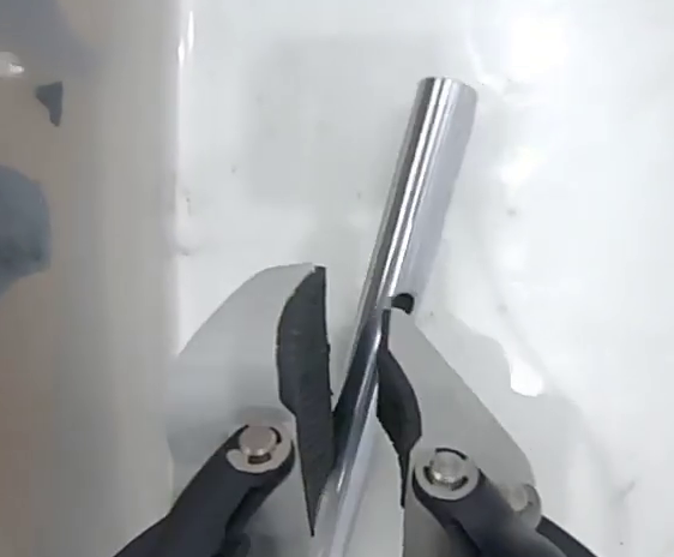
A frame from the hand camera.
Check: the spot at pixel (615, 99) nearer than 5.9 cm to camera? (Y/N)
N

Please tell me the depth of the spot at pixel (395, 48) as seen from the camera.
14.2 cm

I want to know how far the thin steel rod near (402, 223) is from the camera.
13.3 cm

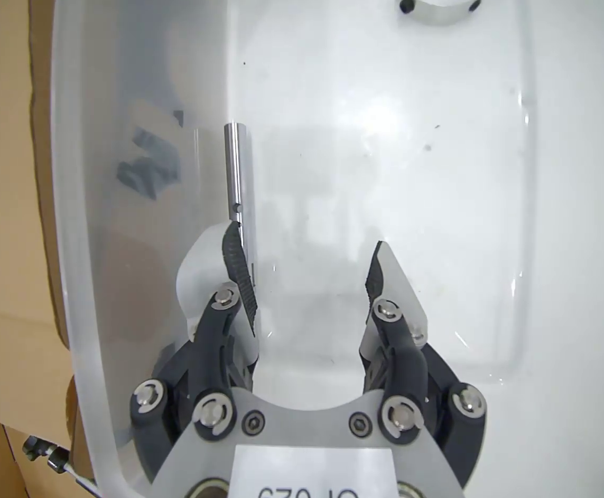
Check: the thin metal pin near (234, 174) nearer than 40 cm to camera? (Y/N)
Y

Please tell me the depth of the spot at pixel (502, 361) as seen from the camera.
14.4 cm

I want to know how far the spot at pixel (321, 264) is from the camera.
16.0 cm

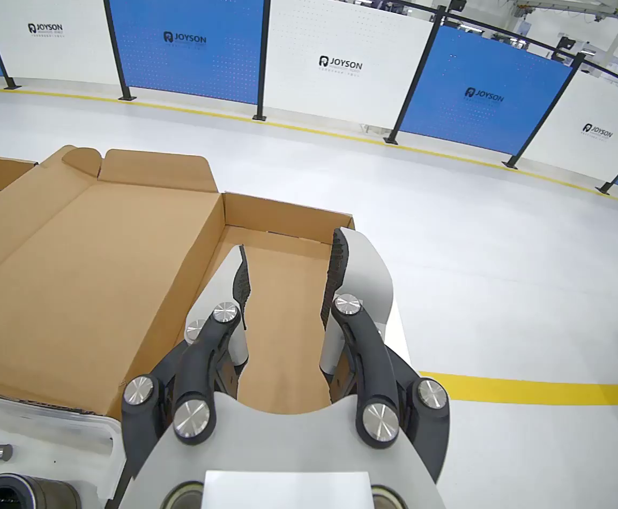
Check: the spot at pixel (432, 355) nearer than 40 cm to camera? (Y/N)
N

Please tell me the depth of the spot at pixel (365, 220) as seen from the camera.
165.6 cm

I want to know how far the spot at pixel (180, 323) is from the camera.
29.8 cm

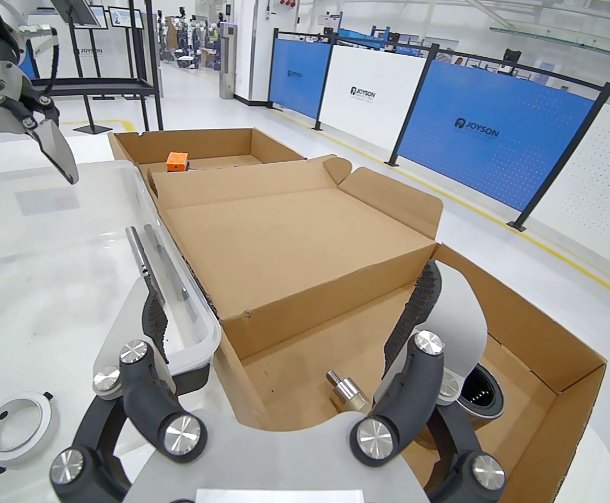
Check: the stud near (346, 390) nearer than 13 cm to camera? (Y/N)
N

Please tell me the depth of the rod near (141, 259) as seen from the camera.
31.0 cm

I want to know how far the spot at pixel (194, 286) is from the camera.
16.8 cm

